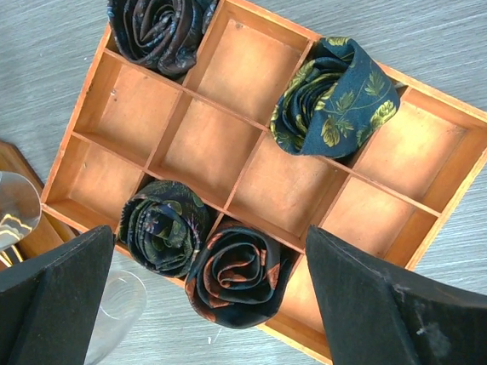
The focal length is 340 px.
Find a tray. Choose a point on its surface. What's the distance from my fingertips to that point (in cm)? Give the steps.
Where the fingertips would meet: pixel (207, 233), depth: about 14.9 cm
Tray: pixel (142, 128), depth: about 35.9 cm
Ahead = object depth - fingertip depth = 35.9 - 14.9 = 21.0 cm
Right of the fingertips: about -7.3 cm
Down from the fingertips: about -8.8 cm
Straight-line distance = sqrt(ahead^2 + right^2 + down^2) = sqrt(21.0^2 + (-7.3)^2 + (-8.8)^2) = 23.9 cm
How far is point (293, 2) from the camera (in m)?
0.318
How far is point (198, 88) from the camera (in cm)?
34.4
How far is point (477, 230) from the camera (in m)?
0.322
